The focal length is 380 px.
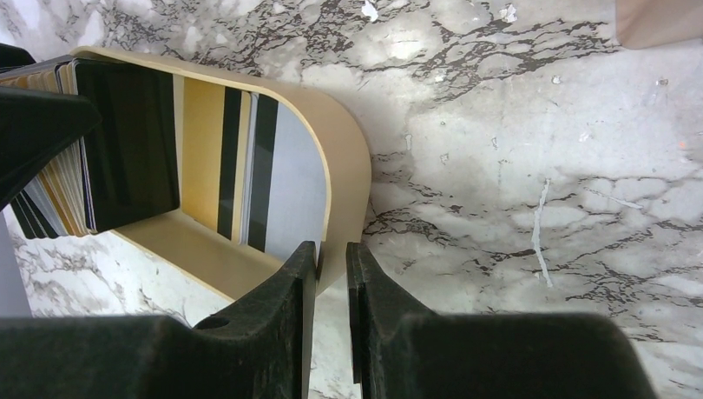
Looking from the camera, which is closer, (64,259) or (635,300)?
(635,300)

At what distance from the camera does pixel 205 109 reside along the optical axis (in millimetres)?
204

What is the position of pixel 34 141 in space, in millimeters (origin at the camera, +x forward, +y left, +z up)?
(159, 136, 25)

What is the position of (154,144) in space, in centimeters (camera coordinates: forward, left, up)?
(20.9, 11.0, 3.1)

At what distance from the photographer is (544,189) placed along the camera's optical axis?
5.54 inches

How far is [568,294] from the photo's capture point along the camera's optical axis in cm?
14.5

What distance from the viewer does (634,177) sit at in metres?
0.126

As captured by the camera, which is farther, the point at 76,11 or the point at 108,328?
the point at 76,11

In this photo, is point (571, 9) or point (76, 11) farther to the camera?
point (76, 11)

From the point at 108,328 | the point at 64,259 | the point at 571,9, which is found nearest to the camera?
the point at 108,328

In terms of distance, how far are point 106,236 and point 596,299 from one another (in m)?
0.345

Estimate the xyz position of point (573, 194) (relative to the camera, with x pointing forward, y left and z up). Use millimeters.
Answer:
(137, -81, 2)

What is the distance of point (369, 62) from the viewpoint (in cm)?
16.4

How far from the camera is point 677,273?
0.415ft

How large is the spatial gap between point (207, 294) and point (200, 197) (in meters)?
0.078

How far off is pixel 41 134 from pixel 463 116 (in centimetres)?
17.9

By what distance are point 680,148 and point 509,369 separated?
131 mm

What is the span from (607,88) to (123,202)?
228 millimetres

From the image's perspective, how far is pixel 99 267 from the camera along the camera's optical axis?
0.331 m

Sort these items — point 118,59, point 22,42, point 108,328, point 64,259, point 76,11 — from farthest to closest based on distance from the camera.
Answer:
1. point 64,259
2. point 22,42
3. point 76,11
4. point 118,59
5. point 108,328

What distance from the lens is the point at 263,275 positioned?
0.646ft

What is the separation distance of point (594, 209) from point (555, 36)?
0.205 feet

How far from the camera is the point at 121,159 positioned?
0.199m
